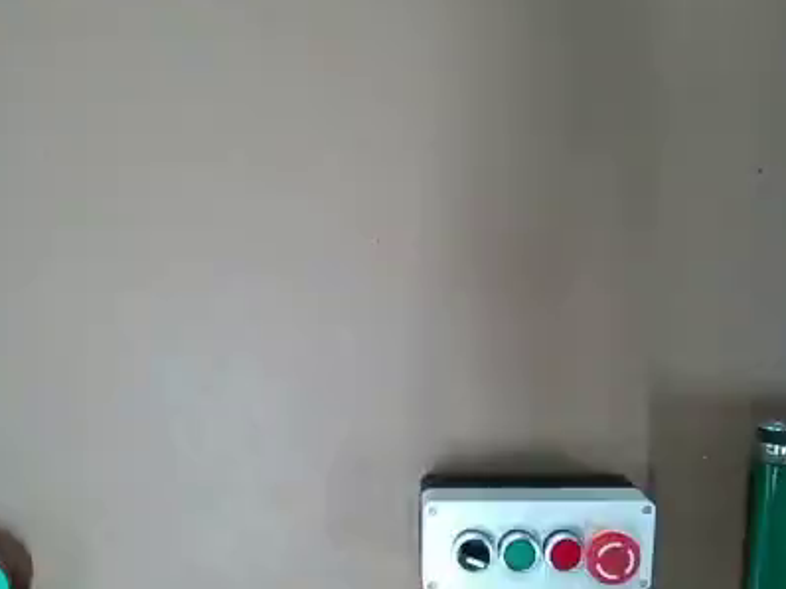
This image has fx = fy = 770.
Prompt: Should the robot plan a narrower path for the white control box at (488, 538) than for the red button at (615, 552)?
Response: No.

Prompt: If the white control box at (488, 538) were tagged 'large' and the red button at (615, 552) tagged 'small', would the tags be wrong?
Response: No.

